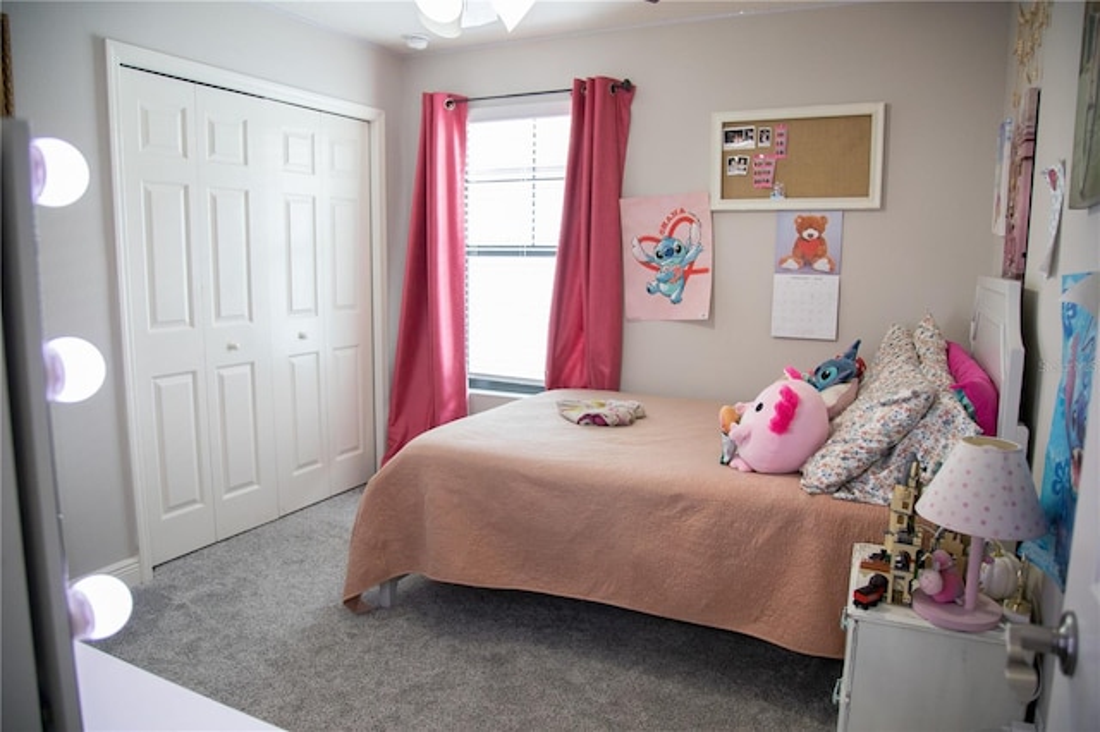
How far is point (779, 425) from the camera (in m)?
2.252
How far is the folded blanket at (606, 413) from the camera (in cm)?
306.2
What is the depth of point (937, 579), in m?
1.558
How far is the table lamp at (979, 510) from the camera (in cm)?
130.3
